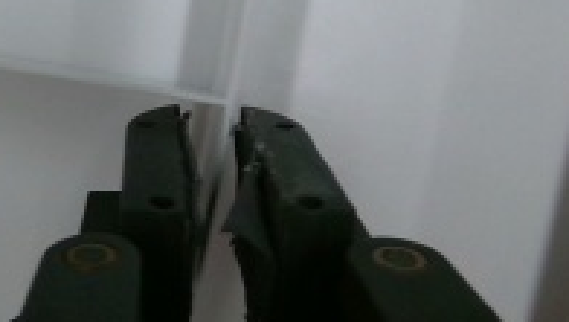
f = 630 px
the surface at [285, 184] further from lens than the surface at [94, 68]

nope

Estimate how far from the lens the surface at [56, 15] is. Say it as you would aloud.

eleven centimetres

From this vantage point, how far off is the surface at [483, 216]? Say it as you would aloud.

thirteen centimetres

Where along the depth axis is the surface at [544, 120], counting from the camera? Say it as you would aloud.

thirteen centimetres

Checking: how far is the surface at [62, 123] from my camera right now? Say it as you would aloud.

eleven centimetres

